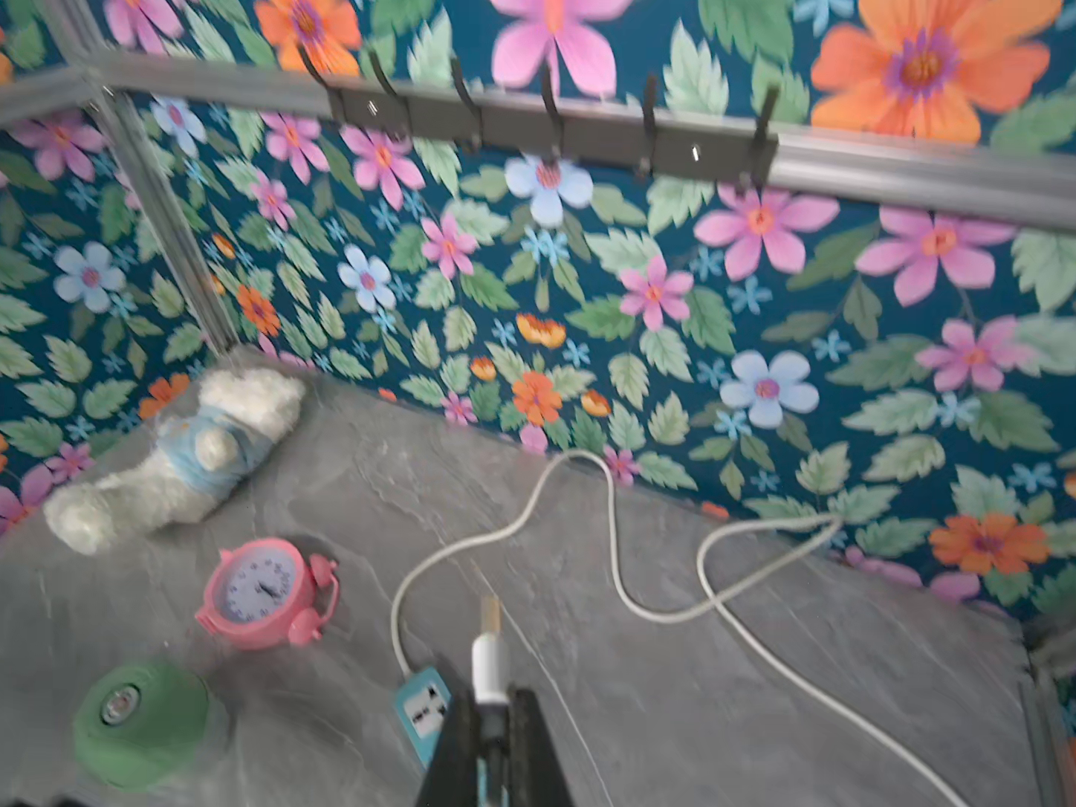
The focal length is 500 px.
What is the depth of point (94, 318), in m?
0.72
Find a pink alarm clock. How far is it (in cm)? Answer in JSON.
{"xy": [260, 589], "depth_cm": 55.5}
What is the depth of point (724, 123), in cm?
36.5
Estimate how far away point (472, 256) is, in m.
0.55
